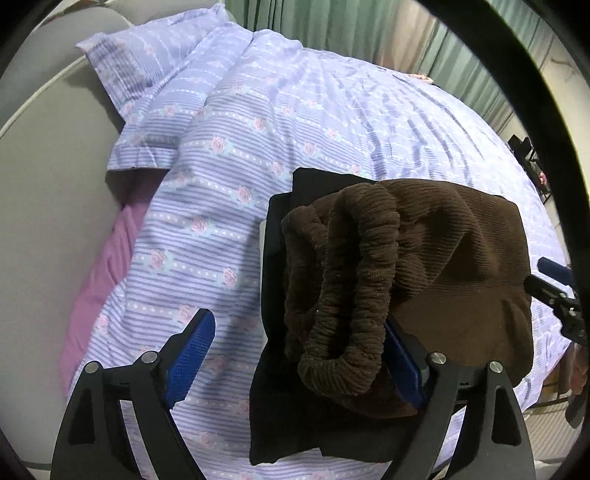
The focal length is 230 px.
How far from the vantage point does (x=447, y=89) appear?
1340mm

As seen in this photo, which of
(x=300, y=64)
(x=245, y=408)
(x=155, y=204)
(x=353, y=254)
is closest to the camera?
(x=353, y=254)

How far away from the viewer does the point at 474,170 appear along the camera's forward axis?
437 millimetres

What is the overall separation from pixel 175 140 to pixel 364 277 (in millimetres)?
296

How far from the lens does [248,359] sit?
0.197 metres

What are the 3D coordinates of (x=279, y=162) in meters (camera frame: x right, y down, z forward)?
(-0.015, -0.106, 0.261)

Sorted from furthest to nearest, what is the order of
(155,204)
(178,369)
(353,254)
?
(155,204)
(353,254)
(178,369)

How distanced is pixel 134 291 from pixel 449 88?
8.290 ft

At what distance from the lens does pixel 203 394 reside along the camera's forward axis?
0.168 m

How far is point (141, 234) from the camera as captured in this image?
0.210 meters

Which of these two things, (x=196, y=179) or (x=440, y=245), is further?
(x=196, y=179)

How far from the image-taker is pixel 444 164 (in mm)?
406

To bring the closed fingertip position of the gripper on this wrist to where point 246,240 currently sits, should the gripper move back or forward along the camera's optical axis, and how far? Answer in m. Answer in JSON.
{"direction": "forward", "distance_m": 0.106}

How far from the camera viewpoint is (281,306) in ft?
0.531

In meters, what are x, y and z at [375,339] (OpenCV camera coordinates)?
(0.030, 0.033, 0.074)

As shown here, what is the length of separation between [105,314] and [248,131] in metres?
0.269

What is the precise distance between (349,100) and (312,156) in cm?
27.3

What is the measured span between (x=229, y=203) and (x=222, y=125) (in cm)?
10.4

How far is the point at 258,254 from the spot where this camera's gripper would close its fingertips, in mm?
116

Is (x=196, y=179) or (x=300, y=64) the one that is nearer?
(x=196, y=179)

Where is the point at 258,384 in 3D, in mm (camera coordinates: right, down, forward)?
(-24, 98, 145)

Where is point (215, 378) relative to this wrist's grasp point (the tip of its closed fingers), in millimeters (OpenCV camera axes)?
(-70, 85, 49)

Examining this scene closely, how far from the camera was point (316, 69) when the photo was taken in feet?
1.239

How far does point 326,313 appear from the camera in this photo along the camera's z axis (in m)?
0.087

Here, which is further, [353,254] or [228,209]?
[228,209]

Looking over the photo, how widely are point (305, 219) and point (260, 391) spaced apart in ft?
0.413

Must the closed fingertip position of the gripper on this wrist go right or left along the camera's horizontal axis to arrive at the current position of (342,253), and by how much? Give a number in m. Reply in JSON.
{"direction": "right", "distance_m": 0.020}
